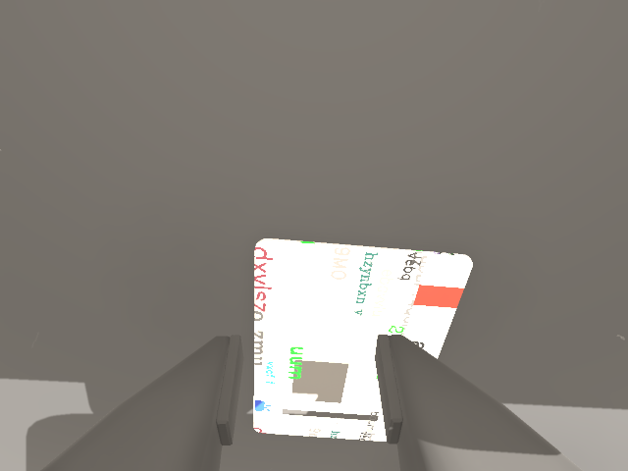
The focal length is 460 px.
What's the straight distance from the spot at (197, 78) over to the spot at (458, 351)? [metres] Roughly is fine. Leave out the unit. 0.10
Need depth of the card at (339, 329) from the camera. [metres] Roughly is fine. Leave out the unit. 0.13
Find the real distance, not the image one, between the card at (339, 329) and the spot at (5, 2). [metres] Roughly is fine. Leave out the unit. 0.10
